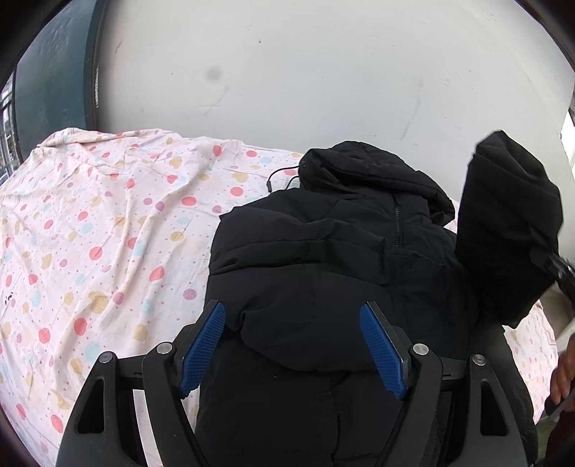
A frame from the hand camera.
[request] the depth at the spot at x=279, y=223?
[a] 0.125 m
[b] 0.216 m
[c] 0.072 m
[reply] b
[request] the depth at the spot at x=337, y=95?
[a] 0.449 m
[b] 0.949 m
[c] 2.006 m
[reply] a
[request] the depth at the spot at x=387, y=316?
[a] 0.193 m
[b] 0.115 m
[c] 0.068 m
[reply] a
